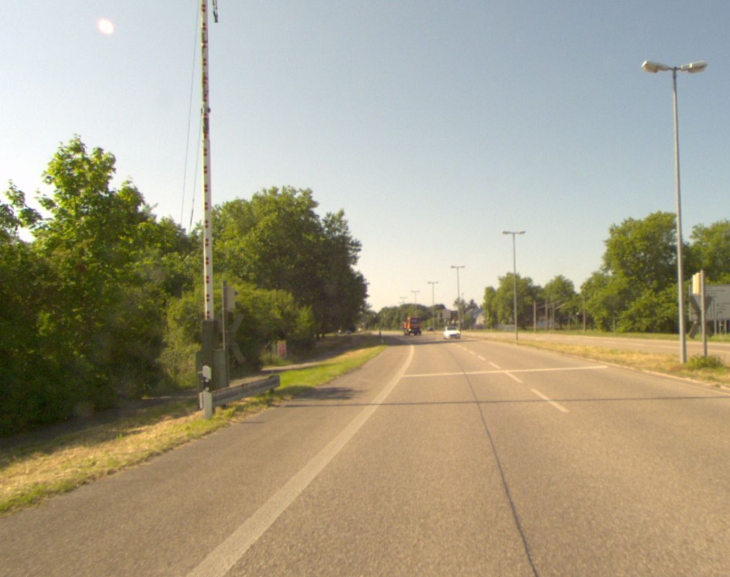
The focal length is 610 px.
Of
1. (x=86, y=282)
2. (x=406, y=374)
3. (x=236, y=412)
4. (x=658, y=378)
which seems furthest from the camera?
(x=406, y=374)

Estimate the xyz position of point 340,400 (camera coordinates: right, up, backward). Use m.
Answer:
(-0.47, -2.79, -15.11)

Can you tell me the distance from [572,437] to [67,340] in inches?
535

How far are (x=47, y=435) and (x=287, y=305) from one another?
35552 mm

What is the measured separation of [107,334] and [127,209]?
14.1ft

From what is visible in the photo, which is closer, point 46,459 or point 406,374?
point 46,459

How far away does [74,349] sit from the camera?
1800 cm

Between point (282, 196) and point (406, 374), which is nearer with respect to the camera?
point (406, 374)

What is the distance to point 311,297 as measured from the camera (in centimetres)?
6131

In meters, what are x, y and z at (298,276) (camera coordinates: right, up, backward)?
(-6.04, 1.07, -63.26)

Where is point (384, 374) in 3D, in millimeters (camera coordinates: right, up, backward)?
(942, -3292, -23151)

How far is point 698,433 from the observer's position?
841 cm

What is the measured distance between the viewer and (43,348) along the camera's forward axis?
15.8 meters

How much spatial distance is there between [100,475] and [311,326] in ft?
144

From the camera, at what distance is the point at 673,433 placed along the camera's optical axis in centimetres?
845

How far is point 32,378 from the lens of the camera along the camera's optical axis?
15.3 metres

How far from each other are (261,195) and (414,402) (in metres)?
52.9

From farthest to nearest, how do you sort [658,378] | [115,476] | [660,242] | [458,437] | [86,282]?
[660,242] → [86,282] → [658,378] → [458,437] → [115,476]

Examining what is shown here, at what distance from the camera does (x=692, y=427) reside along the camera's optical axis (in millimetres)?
8800

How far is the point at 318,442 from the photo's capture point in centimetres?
942

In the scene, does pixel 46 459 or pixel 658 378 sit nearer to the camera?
pixel 46 459

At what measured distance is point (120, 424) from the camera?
1444 centimetres

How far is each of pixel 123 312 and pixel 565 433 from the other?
1368 cm
